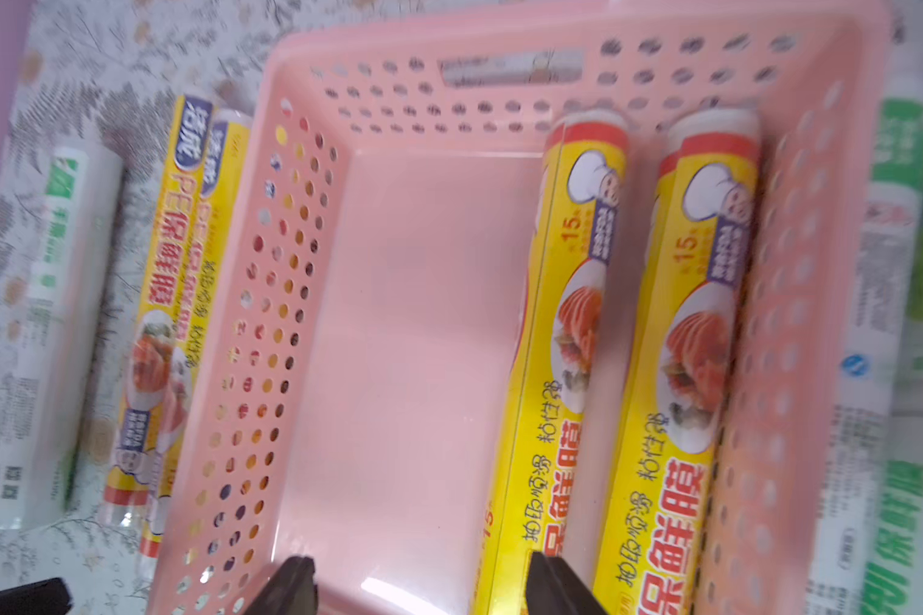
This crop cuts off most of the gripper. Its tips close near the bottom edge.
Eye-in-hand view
Camera distance of the white-green roll? Roughly is fine.
Around 33 centimeters.

Relative to my fingertips, how far to the side is the white-green roll? Roughly is fine.
From here, 30 centimeters left.

